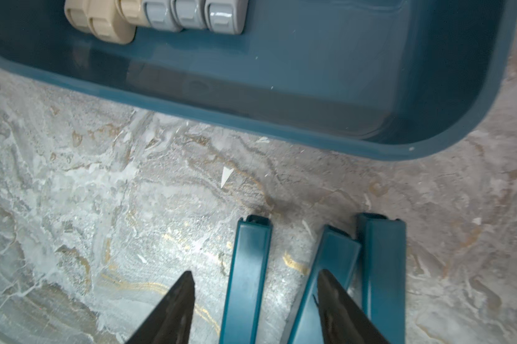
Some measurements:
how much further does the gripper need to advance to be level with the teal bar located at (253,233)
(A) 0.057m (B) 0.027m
A
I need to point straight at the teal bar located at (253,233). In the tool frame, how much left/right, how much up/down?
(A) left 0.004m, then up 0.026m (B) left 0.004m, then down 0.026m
B
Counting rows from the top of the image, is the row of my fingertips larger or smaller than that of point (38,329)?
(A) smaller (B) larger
A
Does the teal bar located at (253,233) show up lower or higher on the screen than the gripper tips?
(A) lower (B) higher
B
